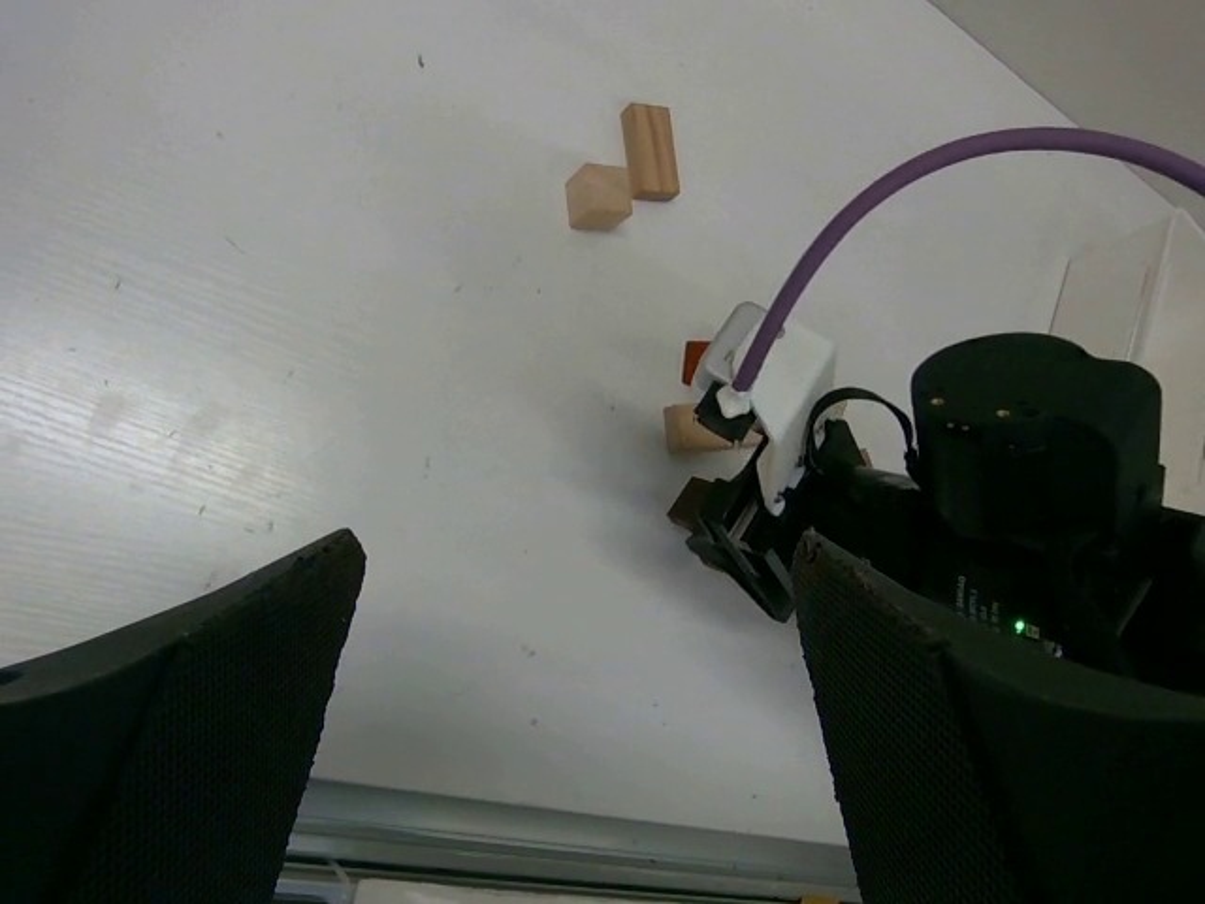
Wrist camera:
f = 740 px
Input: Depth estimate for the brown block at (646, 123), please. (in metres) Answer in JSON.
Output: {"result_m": 0.474}
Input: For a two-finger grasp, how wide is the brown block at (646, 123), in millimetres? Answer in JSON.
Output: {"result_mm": 31}
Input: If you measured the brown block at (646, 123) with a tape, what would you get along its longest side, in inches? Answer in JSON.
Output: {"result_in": 2.4}
